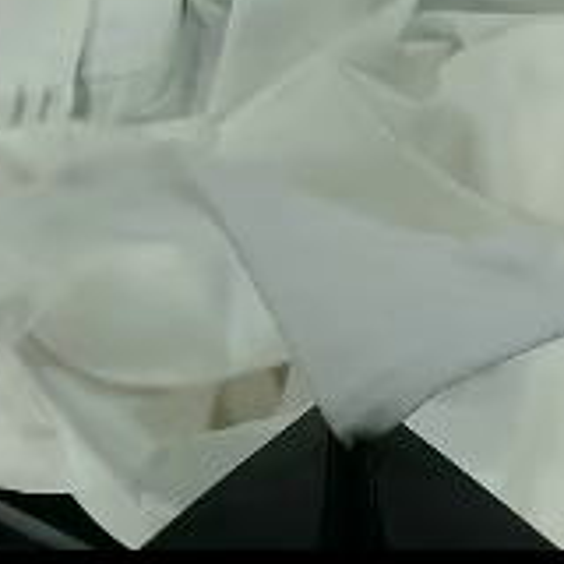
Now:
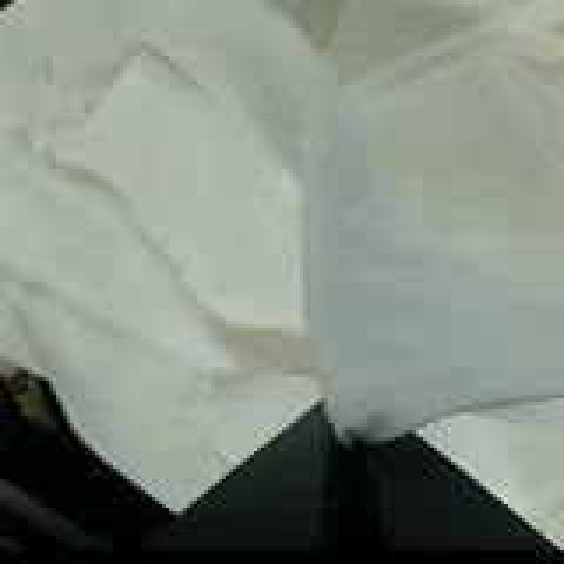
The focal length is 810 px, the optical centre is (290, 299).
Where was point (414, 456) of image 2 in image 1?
on the gripper
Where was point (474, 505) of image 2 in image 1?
on the gripper
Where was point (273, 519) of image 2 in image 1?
on the gripper
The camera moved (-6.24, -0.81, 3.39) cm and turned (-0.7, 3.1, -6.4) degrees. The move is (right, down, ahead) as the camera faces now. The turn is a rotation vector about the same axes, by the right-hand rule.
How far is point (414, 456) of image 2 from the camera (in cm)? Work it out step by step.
Same point in image 1: it moves with the camera, so can't triangulate
Depth ≈ 13.7 cm
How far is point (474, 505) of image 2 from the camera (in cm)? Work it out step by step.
Same point in image 1: it moves with the camera, so can't triangulate
Depth ≈ 11.7 cm
